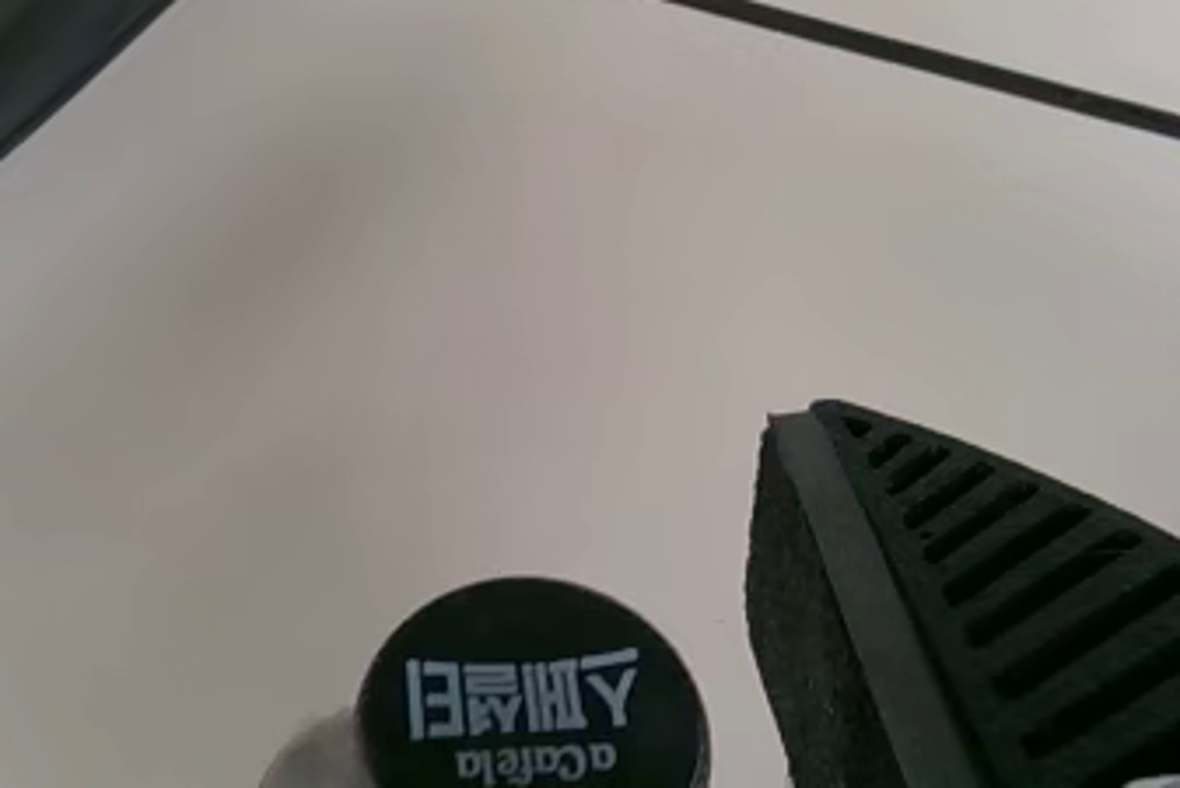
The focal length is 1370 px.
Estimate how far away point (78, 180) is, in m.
0.46
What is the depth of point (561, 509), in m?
0.37
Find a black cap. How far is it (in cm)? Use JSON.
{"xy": [533, 733], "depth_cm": 14.7}
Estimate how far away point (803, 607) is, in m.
0.11
